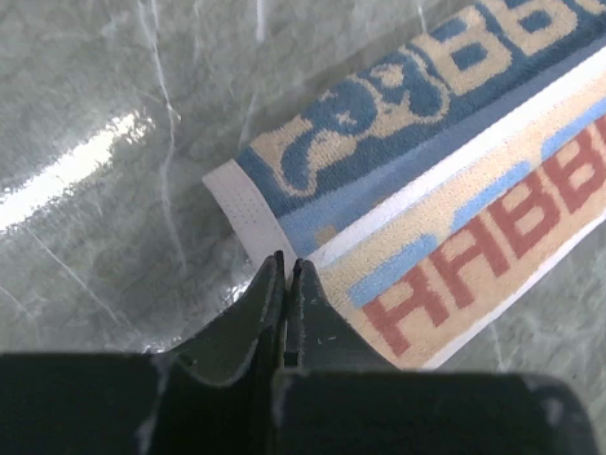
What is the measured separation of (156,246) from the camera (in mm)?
214

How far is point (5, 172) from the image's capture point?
0.20 metres

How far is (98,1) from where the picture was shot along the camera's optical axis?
19.5 cm

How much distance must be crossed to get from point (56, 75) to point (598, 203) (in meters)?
0.27

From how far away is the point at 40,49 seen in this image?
0.19 meters

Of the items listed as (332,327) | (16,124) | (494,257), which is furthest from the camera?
(494,257)

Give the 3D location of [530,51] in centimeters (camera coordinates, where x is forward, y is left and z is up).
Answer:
(23.5, -10.9, 8.4)

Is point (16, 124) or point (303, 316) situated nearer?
point (303, 316)

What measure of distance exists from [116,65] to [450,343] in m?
0.20

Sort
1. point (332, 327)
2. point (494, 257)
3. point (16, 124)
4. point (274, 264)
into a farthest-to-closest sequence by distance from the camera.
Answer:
point (494, 257)
point (16, 124)
point (274, 264)
point (332, 327)

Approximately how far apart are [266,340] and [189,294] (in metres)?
0.14

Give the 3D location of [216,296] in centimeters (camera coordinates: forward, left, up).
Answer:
(22.4, 3.8, -3.0)

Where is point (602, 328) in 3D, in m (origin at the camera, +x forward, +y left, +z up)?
(0.288, -0.173, -0.059)

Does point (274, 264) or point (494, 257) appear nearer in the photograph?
point (274, 264)

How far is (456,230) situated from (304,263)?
120 millimetres

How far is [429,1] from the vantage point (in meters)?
0.23

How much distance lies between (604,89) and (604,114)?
13 mm

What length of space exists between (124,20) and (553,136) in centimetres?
20.2

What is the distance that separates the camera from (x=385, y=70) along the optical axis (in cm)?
22.6

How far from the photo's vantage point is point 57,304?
206 millimetres

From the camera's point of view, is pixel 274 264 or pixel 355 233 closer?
pixel 274 264

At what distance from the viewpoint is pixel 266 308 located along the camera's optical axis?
10.4 centimetres

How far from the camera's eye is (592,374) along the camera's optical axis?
29.0 cm
